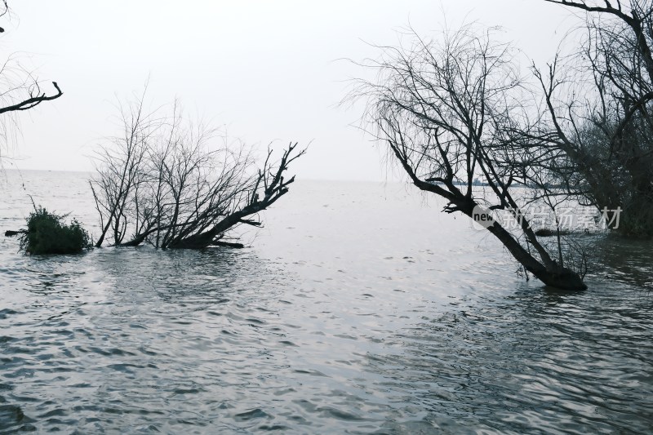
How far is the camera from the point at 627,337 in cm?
1059

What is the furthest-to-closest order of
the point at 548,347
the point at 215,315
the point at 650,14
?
1. the point at 215,315
2. the point at 548,347
3. the point at 650,14

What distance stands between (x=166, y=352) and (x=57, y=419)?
2.78m

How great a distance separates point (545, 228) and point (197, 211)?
21.9 metres

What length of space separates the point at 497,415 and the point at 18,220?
127 ft

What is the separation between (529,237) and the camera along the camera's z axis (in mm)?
14742

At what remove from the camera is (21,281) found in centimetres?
1479

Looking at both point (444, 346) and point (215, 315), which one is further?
point (215, 315)

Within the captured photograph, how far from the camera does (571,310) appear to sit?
1309 cm

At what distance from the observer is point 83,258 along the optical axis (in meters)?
19.9

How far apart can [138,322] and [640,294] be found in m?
12.8

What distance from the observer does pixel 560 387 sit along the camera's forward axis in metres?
7.71

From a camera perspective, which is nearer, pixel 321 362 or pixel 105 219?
pixel 321 362

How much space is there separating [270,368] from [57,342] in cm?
363

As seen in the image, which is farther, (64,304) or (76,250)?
(76,250)

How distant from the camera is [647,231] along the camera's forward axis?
1187 inches

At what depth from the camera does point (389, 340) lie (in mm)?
10211

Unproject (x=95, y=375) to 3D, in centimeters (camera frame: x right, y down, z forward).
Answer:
(-312, 212, 764)

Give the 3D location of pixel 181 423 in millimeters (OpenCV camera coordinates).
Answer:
(-1570, 2237, 6141)

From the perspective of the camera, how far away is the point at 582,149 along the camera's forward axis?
1045cm

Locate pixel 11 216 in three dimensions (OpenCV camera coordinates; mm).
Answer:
(-22917, -59, 41281)

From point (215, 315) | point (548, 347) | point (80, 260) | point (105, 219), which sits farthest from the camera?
point (105, 219)

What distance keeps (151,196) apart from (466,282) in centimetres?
1245
